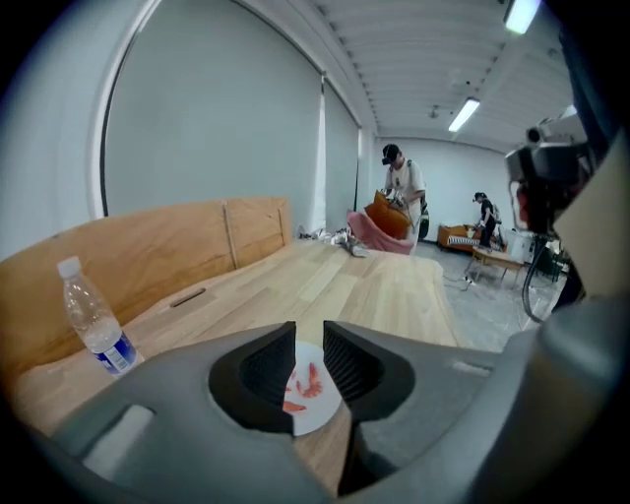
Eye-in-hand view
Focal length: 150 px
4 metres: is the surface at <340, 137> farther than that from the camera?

no

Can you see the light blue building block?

no

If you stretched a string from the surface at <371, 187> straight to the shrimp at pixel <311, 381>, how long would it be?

Around 3.73 metres, point to point.

